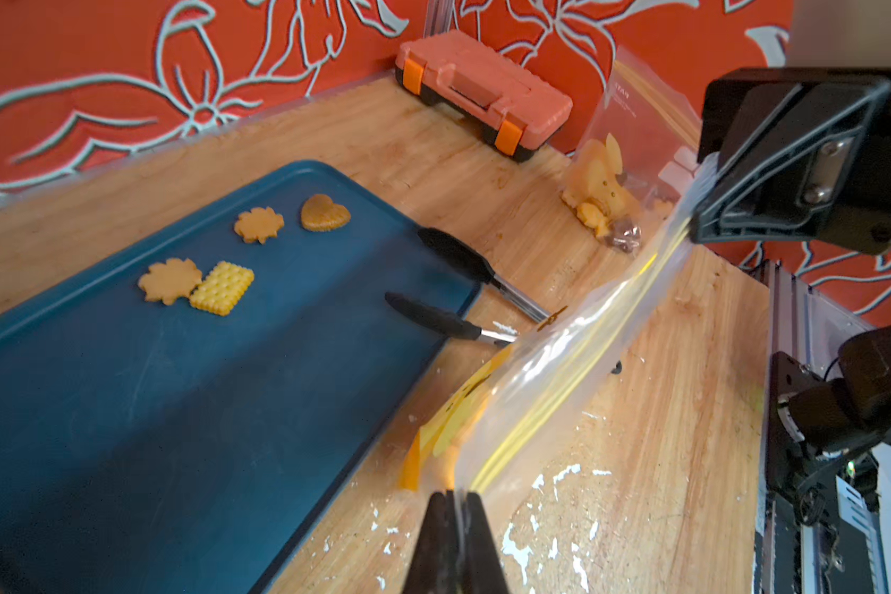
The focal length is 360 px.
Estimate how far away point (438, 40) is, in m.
0.618
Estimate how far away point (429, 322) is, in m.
0.337
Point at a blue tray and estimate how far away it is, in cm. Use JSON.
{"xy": [158, 439], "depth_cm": 25.0}
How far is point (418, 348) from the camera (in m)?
0.342
